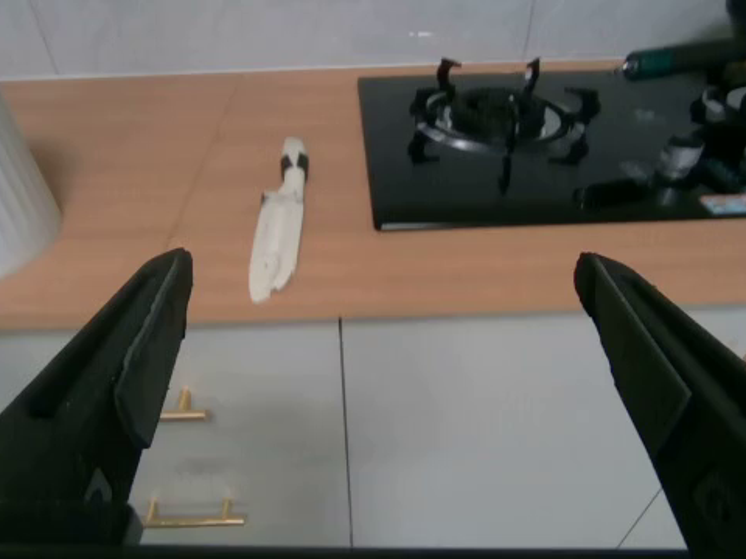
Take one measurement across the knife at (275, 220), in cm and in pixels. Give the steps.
Physical size ≈ 3.9 cm
Opposite edges: (259, 218), (302, 224)
Size in the image = √((302 - 259)² + (224 - 218)²) = 43 px
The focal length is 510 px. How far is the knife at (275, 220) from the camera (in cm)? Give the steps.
Depth = focal length × physical size / size in the image = 510 × 3.9 / 43 = 46.3 cm
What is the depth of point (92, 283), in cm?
41.3
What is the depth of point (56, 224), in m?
0.468
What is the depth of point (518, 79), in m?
0.781
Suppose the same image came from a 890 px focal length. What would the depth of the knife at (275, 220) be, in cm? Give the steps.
Depth = focal length × physical size / size in the image = 890 × 3.9 / 43 = 80.7 cm
